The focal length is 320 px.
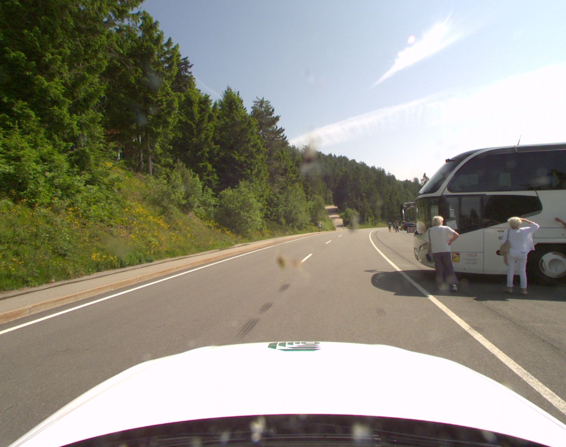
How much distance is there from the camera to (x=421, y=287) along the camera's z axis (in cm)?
729

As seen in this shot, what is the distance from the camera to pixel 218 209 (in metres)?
29.5

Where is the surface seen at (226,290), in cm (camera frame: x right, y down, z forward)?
(-129, 151, 730)

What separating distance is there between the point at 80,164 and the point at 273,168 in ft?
110

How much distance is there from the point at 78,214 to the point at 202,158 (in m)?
19.5

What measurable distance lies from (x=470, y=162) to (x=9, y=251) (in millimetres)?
12150

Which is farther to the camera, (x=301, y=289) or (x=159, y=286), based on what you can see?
(x=159, y=286)

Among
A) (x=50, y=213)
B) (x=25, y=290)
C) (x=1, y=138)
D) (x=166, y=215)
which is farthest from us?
(x=166, y=215)

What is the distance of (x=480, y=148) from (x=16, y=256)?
12.4 m

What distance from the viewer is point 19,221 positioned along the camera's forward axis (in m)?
9.98

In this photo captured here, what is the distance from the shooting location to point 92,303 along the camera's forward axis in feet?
21.1

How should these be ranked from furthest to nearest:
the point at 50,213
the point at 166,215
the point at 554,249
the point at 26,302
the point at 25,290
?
the point at 166,215, the point at 50,213, the point at 25,290, the point at 554,249, the point at 26,302

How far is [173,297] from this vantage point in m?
6.75

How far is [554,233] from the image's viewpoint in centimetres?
726

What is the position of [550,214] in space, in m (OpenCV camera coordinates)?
(6.22, -0.20, 7.25)

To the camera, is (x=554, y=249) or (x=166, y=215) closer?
(x=554, y=249)

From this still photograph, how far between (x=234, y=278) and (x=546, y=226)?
25.5ft

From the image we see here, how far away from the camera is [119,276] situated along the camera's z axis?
9127 millimetres

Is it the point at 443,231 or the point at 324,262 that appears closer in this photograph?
the point at 443,231

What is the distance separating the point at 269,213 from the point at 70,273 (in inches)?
1345

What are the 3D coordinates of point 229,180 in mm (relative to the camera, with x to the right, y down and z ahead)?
(-5803, -4628, 34833)

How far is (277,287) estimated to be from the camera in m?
7.43

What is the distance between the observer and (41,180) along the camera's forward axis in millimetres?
11675
